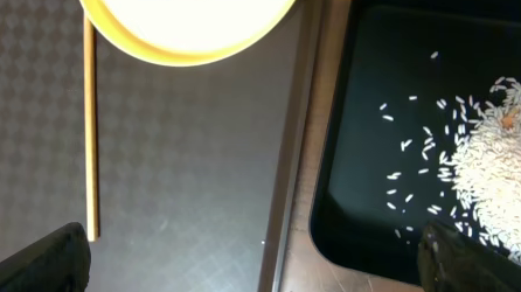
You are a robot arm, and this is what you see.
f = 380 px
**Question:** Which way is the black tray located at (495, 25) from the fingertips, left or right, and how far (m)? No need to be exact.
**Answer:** right 0.17 metres

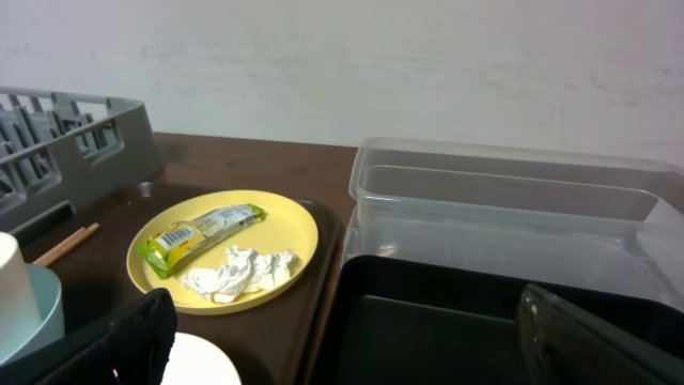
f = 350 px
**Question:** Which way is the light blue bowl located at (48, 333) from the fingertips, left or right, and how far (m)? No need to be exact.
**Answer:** left 0.20 metres

